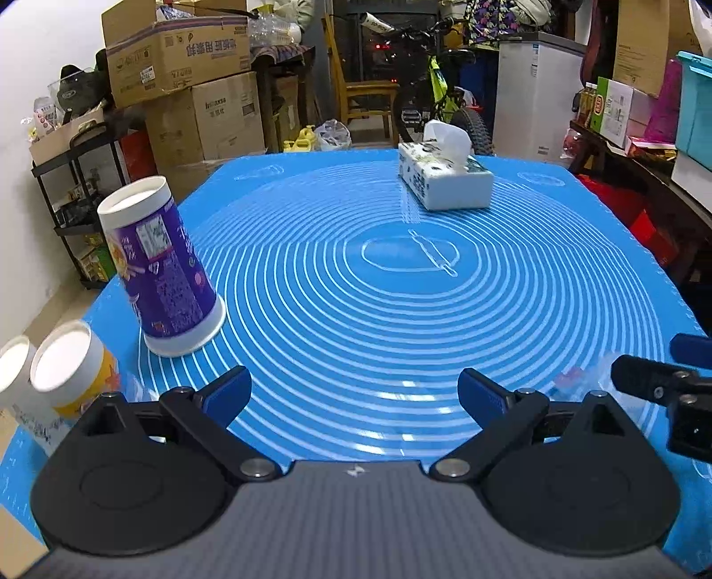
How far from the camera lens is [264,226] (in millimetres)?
378

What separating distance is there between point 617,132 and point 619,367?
1058mm

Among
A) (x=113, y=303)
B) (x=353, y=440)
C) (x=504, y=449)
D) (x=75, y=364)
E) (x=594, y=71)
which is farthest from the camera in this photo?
(x=594, y=71)

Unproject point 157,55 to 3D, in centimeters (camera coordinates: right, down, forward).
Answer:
(-53.7, -63.8, 60.6)

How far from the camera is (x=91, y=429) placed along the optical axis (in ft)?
0.203

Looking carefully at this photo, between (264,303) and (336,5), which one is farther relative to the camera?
(336,5)

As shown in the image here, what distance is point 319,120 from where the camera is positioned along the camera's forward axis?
6.468 feet

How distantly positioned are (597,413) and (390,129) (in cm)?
245.8

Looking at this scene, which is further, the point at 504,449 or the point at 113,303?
the point at 113,303

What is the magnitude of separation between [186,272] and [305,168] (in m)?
0.365

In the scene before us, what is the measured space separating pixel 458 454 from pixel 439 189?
1.152 ft

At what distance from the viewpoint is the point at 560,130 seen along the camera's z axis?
3.746ft

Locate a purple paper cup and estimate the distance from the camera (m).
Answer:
(161, 267), 0.197 m

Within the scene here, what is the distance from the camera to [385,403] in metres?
0.201

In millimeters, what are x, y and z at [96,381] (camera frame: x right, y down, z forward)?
(-137, 48, 131)

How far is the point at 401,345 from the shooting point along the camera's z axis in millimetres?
237

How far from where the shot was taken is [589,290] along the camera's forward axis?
270mm

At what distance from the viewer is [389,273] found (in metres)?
0.302
